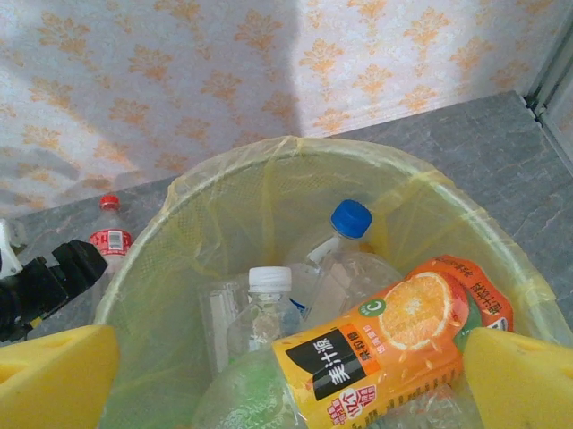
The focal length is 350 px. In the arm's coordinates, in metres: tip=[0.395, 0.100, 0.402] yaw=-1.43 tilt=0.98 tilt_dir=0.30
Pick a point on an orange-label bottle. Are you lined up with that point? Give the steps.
Orange-label bottle: at (353, 368)
Going straight down, the gripper lands at: (334, 370)
Error right in the picture ≈ 0.009 m
Error up in the picture ≈ 0.001 m
Picture right, in the arm's axes = (cos(yaw), sin(yaw)) = (cos(-1.43), sin(-1.43)) = (0.140, -0.990)
Picture up, in the arm's axes = (-sin(yaw), cos(yaw)) = (0.990, 0.140)
Move = error right * picture right + error up * picture up = 0.009 * (0.140, -0.990) + 0.001 * (0.990, 0.140) = (0.002, -0.009) m
Target = tip + move = (0.395, 0.100) + (0.002, -0.009) = (0.397, 0.091) m
Length of the move = sqrt(0.002^2 + (-0.009)^2) = 0.009 m
Lined up (within 0.02 m)? 0.009 < 0.02, so yes
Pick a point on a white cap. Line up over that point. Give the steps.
White cap: at (265, 279)
Going straight down, the gripper lands at: (334, 370)
Error right in the picture ≈ -0.053 m
Error up in the picture ≈ 0.067 m
Picture right, in the arm's axes = (cos(yaw), sin(yaw)) = (cos(-1.43), sin(-1.43)) = (0.140, -0.990)
Picture up, in the arm's axes = (-sin(yaw), cos(yaw)) = (0.990, 0.140)
Move = error right * picture right + error up * picture up = -0.053 * (0.140, -0.990) + 0.067 * (0.990, 0.140) = (0.059, 0.062) m
Target = tip + move = (0.395, 0.100) + (0.059, 0.062) = (0.454, 0.162) m
Length of the move = sqrt(0.059^2 + 0.062^2) = 0.086 m
Lined up before the move (within 0.02 m)? 0.086 >= 0.02, so no
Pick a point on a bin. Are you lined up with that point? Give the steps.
Bin: at (231, 216)
Going straight down, the gripper lands at: (334, 370)
Error right in the picture ≈ -0.083 m
Error up in the picture ≈ 0.121 m
Picture right, in the arm's axes = (cos(yaw), sin(yaw)) = (cos(-1.43), sin(-1.43)) = (0.140, -0.990)
Picture up, in the arm's axes = (-sin(yaw), cos(yaw)) = (0.990, 0.140)
Move = error right * picture right + error up * picture up = -0.083 * (0.140, -0.990) + 0.121 * (0.990, 0.140) = (0.108, 0.099) m
Target = tip + move = (0.395, 0.100) + (0.108, 0.099) = (0.503, 0.199) m
Length of the move = sqrt(0.108^2 + 0.099^2) = 0.147 m
Lined up (within 0.02 m)? 0.147 >= 0.02, so no
